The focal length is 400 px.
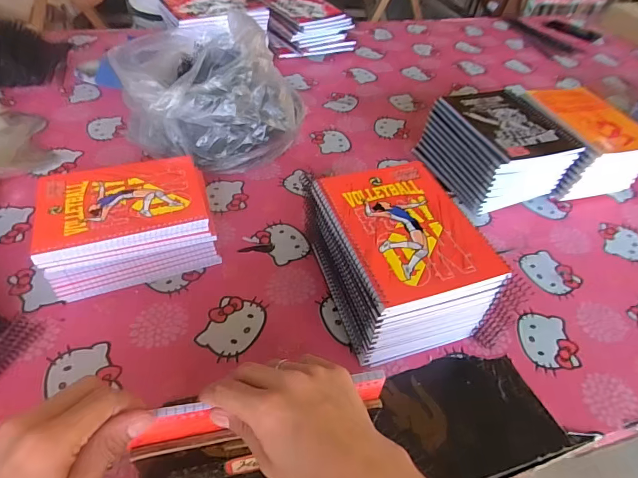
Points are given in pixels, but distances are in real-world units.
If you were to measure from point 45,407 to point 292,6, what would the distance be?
1142mm

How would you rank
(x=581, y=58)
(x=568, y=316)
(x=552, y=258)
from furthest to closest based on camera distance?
1. (x=581, y=58)
2. (x=552, y=258)
3. (x=568, y=316)

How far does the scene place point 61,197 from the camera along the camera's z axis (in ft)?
1.708

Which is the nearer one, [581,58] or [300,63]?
[300,63]

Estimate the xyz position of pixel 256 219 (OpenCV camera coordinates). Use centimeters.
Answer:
(-10.0, -3.1, 64.0)

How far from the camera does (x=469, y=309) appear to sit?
46.2 centimetres

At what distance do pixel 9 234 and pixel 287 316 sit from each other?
423mm

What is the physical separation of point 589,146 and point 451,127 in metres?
0.217

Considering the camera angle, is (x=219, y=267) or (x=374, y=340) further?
(x=219, y=267)

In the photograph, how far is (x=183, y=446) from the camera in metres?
0.302

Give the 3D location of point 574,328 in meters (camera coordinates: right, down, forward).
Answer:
(0.347, 0.122, 0.549)

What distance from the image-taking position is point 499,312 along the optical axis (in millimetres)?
458

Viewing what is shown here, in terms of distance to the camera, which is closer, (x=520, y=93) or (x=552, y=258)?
(x=552, y=258)

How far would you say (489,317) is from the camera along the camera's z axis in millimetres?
476

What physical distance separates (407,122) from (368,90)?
15.7 cm

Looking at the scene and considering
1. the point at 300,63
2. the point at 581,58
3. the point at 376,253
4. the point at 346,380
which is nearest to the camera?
the point at 346,380

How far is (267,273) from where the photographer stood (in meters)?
0.567

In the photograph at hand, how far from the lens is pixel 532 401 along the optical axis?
0.475 m

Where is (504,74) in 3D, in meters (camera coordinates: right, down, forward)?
(0.506, -0.448, 1.100)

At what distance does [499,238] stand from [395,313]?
35.0cm

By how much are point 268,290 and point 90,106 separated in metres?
0.607

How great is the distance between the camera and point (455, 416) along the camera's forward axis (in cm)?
45.2

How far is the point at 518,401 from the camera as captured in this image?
0.472 m
